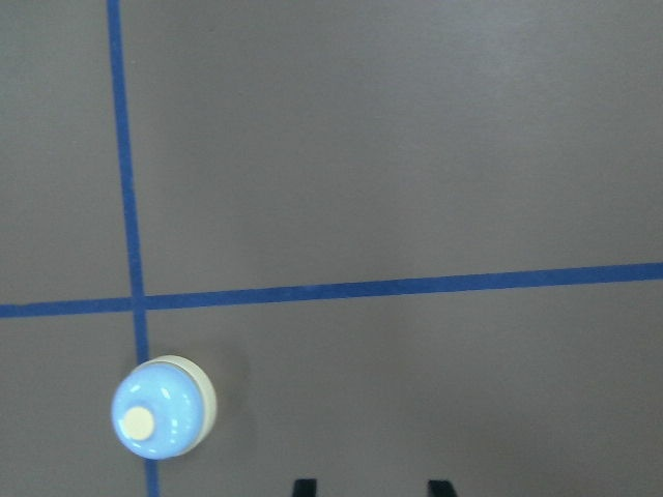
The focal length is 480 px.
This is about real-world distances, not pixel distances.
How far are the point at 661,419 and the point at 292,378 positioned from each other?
22.7 cm

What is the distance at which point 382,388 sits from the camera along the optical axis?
1.023 feet

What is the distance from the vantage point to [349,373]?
31.5 centimetres

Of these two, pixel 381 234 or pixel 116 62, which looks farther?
pixel 116 62

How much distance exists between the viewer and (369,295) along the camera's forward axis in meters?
0.31

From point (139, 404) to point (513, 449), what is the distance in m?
0.23

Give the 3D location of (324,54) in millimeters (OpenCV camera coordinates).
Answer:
(-5, -129, 321)

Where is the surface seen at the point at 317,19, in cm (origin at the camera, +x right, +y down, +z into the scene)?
(-1.0, -15.4, 32.2)

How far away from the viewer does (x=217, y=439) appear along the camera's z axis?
0.33 metres

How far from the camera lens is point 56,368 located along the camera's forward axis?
1.155 feet

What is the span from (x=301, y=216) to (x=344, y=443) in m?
0.15

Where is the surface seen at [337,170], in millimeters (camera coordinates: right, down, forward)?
(4, -51, 319)

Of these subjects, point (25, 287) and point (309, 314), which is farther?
point (25, 287)

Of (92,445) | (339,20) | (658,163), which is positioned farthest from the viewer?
(92,445)

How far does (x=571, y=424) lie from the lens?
292mm

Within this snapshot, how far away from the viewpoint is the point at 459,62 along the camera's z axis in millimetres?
306

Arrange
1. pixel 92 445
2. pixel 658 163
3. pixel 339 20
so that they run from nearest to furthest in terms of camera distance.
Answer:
1. pixel 658 163
2. pixel 339 20
3. pixel 92 445

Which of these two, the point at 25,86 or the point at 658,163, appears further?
the point at 25,86

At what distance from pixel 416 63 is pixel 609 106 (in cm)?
12.1

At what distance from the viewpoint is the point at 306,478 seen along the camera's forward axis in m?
0.32

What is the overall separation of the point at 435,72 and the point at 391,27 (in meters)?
0.04

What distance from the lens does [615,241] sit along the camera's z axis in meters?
0.29

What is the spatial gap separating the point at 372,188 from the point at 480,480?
198 mm
